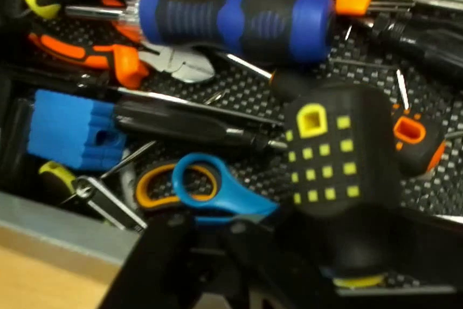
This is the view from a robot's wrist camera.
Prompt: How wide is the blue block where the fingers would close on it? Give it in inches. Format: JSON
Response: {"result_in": 1.9}

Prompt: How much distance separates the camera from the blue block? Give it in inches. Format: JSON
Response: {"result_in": 10.9}

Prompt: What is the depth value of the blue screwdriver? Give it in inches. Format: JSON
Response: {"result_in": 8.7}

